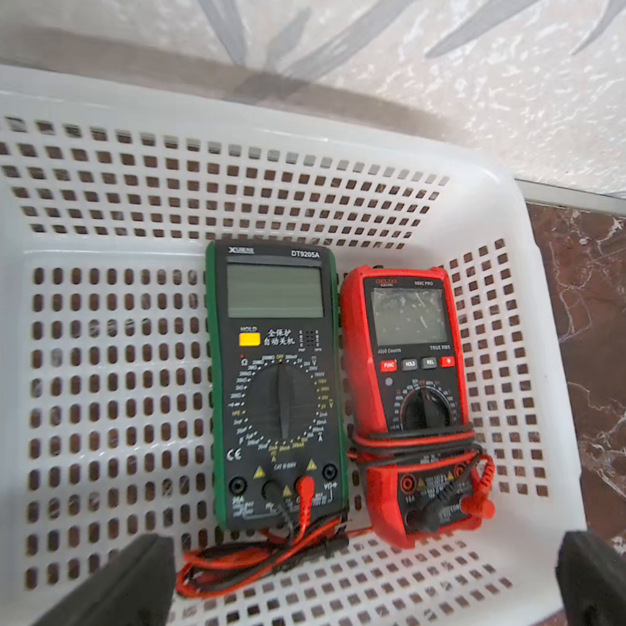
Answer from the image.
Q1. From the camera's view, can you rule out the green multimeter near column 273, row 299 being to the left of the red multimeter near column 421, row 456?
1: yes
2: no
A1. 2: no

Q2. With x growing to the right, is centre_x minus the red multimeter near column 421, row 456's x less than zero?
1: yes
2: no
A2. 1: yes

